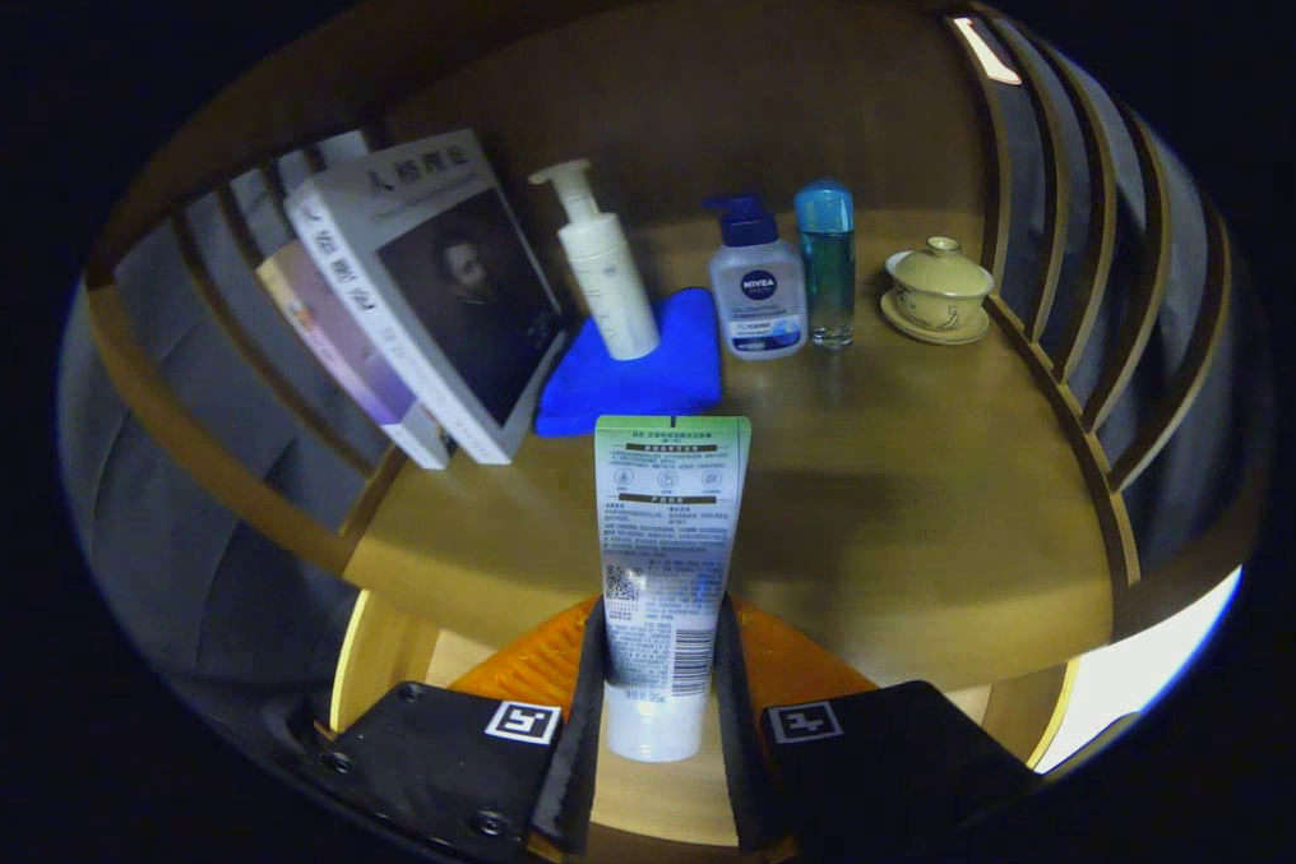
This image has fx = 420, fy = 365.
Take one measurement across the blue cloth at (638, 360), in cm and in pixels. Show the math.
Real size ≈ 13.7 cm
Opposite edges: (549, 377), (719, 346)
Size in the image = √((719 − 549)² + (377 − 346)²) = 173 px
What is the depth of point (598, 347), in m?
0.34
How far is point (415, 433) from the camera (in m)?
0.27
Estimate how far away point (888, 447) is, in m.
0.21
